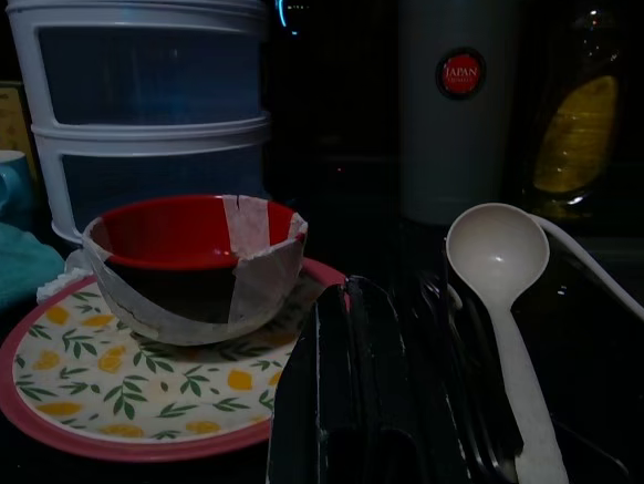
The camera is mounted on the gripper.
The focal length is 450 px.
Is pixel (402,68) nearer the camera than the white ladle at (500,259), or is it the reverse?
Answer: white ladle at (500,259)
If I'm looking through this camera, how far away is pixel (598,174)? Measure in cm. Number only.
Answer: 52.5
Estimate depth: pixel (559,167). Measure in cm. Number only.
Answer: 53.2
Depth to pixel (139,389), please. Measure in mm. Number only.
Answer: 224
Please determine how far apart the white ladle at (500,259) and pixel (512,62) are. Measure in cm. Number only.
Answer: 21.5
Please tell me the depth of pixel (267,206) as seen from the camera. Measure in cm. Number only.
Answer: 30.6
